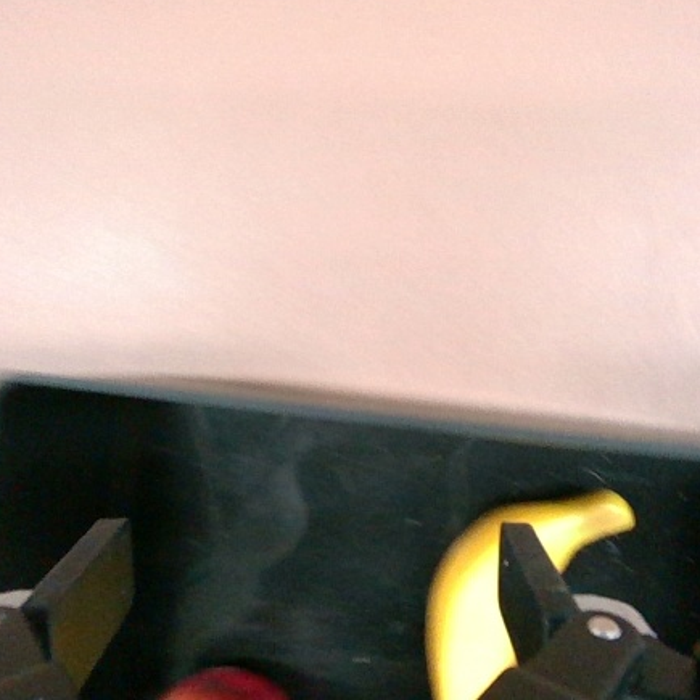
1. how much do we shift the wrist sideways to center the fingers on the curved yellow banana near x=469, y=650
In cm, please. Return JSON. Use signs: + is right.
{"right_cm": 5.6}
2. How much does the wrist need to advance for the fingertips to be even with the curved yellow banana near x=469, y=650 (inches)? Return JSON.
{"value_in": 3.1}
